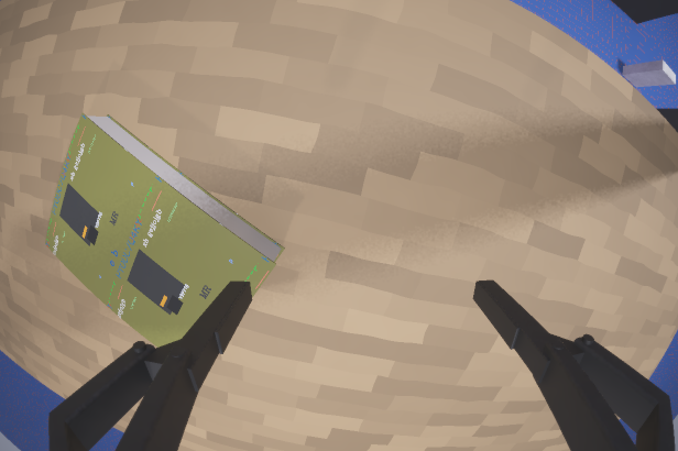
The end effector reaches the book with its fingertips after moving 13.9 cm to the left, 1.3 cm up and 4.6 cm forward.
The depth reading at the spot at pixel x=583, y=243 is 20.4 cm.
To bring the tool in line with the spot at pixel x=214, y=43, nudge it left.
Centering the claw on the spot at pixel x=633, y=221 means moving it 27.8 cm to the right and 2.0 cm up.
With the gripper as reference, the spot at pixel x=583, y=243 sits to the right.
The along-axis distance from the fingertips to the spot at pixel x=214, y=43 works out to 7.8 cm.
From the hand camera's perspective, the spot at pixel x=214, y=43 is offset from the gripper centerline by 14.1 cm up.
